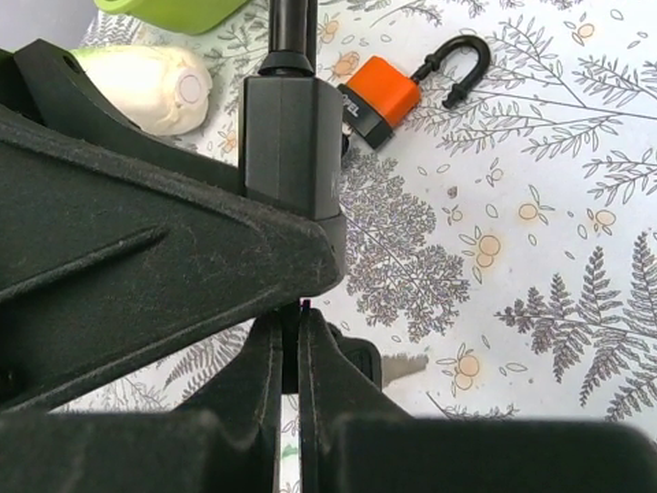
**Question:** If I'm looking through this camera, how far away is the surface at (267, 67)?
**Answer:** About 11.7 centimeters.

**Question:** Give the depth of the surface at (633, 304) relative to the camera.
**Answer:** Close to 23.0 centimeters.

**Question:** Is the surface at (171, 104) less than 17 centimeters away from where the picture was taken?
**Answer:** no

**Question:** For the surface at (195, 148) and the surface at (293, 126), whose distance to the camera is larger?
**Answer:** The surface at (195, 148) is the farther one.

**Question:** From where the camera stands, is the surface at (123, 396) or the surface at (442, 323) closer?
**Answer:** The surface at (442, 323) is nearer.

